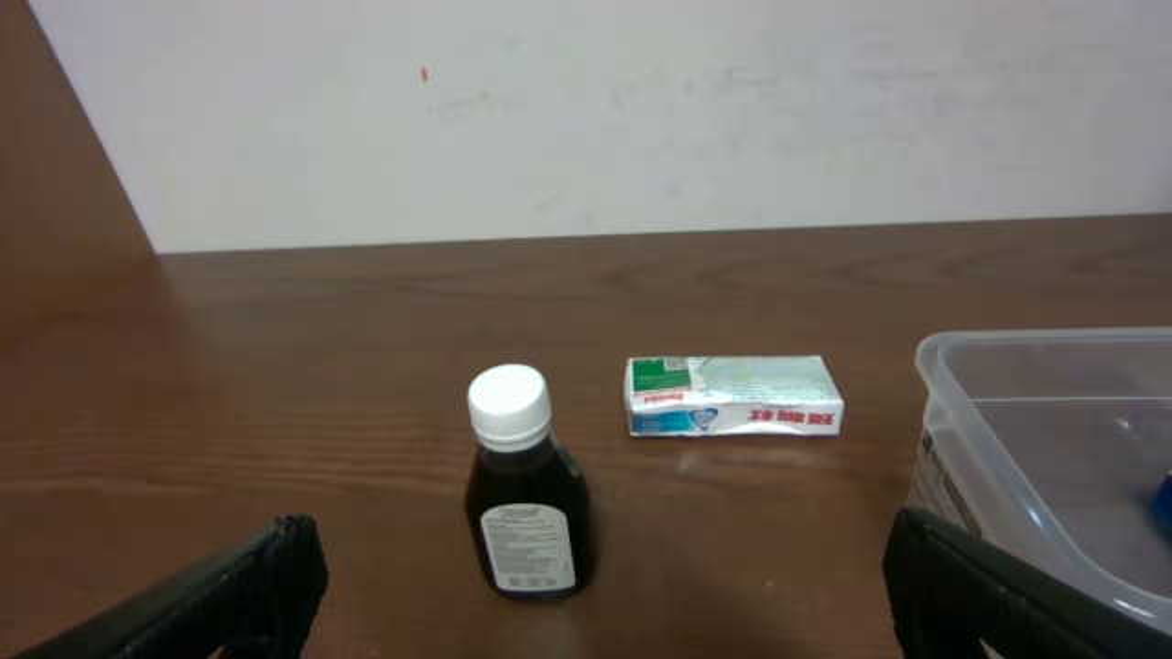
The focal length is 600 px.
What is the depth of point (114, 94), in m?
0.56
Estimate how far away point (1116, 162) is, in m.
0.53
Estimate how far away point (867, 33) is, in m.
0.49
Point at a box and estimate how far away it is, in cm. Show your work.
Pixel: (698, 396)
Edge pixels: (625, 396), (839, 396)
Size in the image = 839 - 625 = 214 px
True size ≈ 11.9 cm
Depth = focal length · true size / size in the image = 600 · 11.9 / 214 = 33.4 cm
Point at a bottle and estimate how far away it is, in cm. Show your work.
Pixel: (526, 500)
Edge pixels: (467, 487), (582, 478)
Size in the image = √((582 - 467)² + (487 - 478)²) = 115 px
True size ≈ 4.7 cm
Depth = focal length · true size / size in the image = 600 · 4.7 / 115 = 24.5 cm
